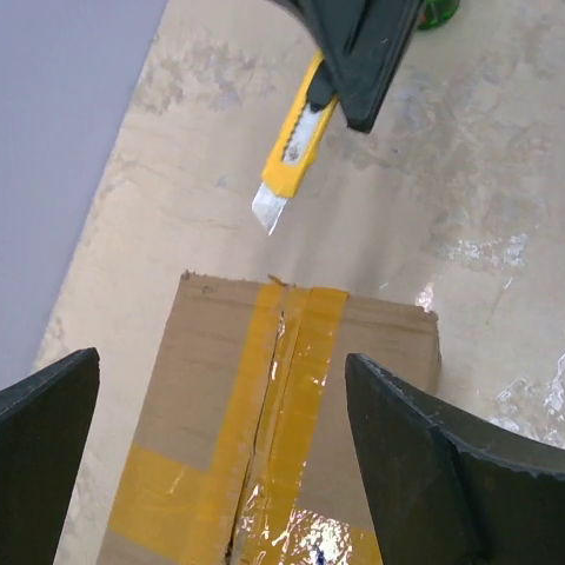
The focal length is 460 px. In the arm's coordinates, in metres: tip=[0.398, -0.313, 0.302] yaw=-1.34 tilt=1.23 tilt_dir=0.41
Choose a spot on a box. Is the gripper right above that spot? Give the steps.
Box: pixel (241, 473)
Spot straight below the gripper: (313, 394)
Offset right in the picture ≈ -0.040 m
Offset up in the picture ≈ -0.039 m
Picture right, in the arm's axes = (cos(yaw), sin(yaw)) = (cos(-1.34), sin(-1.34)) = (0.229, -0.973)
Picture up, in the arm's axes = (-sin(yaw), cos(yaw)) = (0.973, 0.229)
Move = offset right × picture right + offset up × picture up = -0.040 × (0.229, -0.973) + (-0.039) × (0.973, 0.229) = (-0.047, 0.030) m
New position = tip + move = (0.398, -0.313) + (-0.047, 0.030) = (0.351, -0.283) m
Length of the move = √((-0.047)² + 0.030²) = 0.056 m
Lined up (within 0.02 m)? 0.056 ≥ 0.02, so no
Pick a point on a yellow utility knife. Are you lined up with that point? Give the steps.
Yellow utility knife: pixel (293, 153)
Spot straight below the gripper: (313, 394)
Offset right in the picture ≈ 0.002 m
Offset up in the picture ≈ 0.128 m
Picture right, in the arm's axes = (cos(yaw), sin(yaw)) = (cos(-1.34), sin(-1.34)) = (0.229, -0.973)
Picture up, in the arm's axes = (-sin(yaw), cos(yaw)) = (0.973, 0.229)
Move = offset right × picture right + offset up × picture up = 0.002 × (0.229, -0.973) + 0.128 × (0.973, 0.229) = (0.125, 0.027) m
New position = tip + move = (0.398, -0.313) + (0.125, 0.027) = (0.523, -0.286) m
Length of the move = √(0.125² + 0.027²) = 0.128 m
Lined up (within 0.02 m)? 0.128 ≥ 0.02, so no
